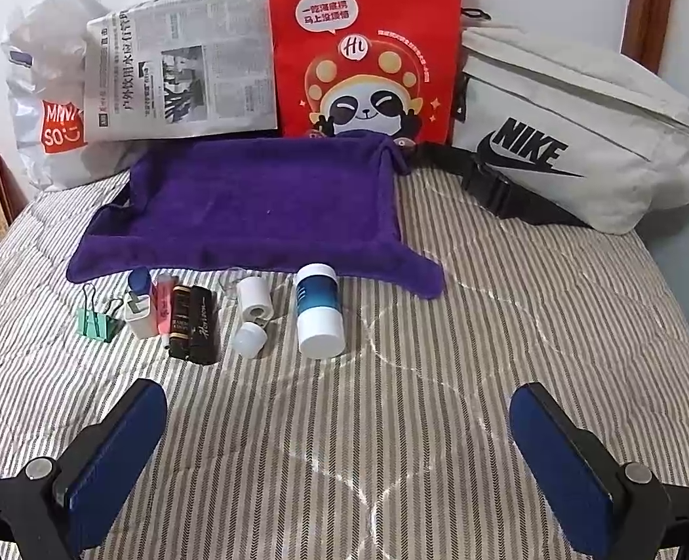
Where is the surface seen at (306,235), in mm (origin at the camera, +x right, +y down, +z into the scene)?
(-39, -46, 409)

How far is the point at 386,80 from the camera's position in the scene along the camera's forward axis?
17.61 inches

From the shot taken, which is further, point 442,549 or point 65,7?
point 65,7

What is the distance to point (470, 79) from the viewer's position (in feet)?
1.437

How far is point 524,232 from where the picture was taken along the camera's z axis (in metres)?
0.416

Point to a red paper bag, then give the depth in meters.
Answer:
[363, 50], 0.426 meters

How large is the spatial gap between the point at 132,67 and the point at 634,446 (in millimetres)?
688

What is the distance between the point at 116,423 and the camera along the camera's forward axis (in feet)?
0.259

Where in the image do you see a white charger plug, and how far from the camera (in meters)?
[138,312], 0.314 meters

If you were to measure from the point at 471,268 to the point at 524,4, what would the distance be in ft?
1.334

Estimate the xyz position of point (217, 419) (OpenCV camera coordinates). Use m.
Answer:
(-0.093, 0.103, 0.274)

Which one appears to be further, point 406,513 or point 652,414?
point 652,414

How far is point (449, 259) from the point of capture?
1.273ft

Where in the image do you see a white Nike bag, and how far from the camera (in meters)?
[580, 138], 0.365 meters

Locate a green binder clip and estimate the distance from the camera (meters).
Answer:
(98, 320), 0.325 meters

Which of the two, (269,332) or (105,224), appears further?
(105,224)

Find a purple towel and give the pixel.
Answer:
(257,209)

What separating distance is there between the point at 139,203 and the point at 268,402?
320mm

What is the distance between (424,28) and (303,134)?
0.689 feet

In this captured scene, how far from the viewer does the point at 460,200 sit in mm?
460

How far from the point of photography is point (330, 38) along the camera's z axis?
41.9 cm

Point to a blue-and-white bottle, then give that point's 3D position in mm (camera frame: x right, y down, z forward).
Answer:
[318, 309], at (-20, 23, 306)

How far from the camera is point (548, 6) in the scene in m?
0.429
